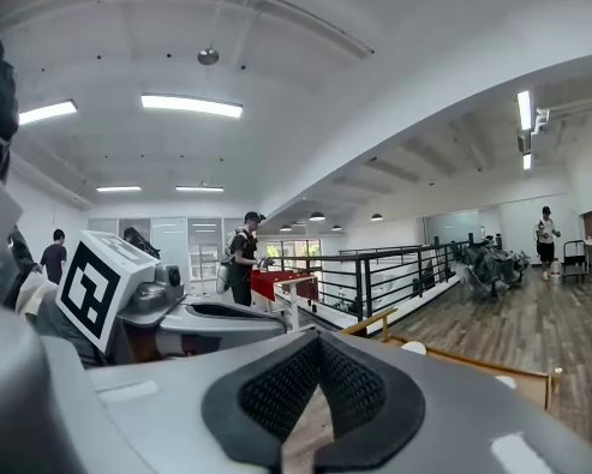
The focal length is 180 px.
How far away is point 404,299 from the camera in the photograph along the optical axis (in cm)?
244.6

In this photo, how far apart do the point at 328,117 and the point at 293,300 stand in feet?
8.713

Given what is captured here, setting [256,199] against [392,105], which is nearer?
[392,105]

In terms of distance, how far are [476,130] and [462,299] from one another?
3.563 m

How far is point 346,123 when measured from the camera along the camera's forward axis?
6.818ft

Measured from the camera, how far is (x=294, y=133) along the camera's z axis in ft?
11.282

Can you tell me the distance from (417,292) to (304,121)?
3704 millimetres

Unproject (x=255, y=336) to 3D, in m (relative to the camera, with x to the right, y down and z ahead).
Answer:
(-0.035, 0.082, 0.139)

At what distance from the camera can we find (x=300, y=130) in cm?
319.9

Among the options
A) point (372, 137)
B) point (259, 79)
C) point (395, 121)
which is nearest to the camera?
point (395, 121)

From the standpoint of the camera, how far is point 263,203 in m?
5.537

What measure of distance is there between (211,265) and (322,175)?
4552mm

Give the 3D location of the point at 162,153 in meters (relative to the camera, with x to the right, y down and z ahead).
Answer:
(-3.366, -2.076, 3.884)

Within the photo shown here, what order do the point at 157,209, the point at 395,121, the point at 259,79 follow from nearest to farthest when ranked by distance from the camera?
1. the point at 395,121
2. the point at 259,79
3. the point at 157,209

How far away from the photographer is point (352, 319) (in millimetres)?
2214

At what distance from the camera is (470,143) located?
288.4 centimetres

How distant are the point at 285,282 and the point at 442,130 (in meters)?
4.366

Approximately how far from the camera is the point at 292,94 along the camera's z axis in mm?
2572

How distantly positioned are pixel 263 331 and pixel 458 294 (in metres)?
4.048

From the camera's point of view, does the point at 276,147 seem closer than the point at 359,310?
No

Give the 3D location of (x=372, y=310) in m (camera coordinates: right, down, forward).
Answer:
(0.984, 0.961, 2.118)

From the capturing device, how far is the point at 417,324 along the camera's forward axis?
191.0 centimetres

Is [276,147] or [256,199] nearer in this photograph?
[276,147]
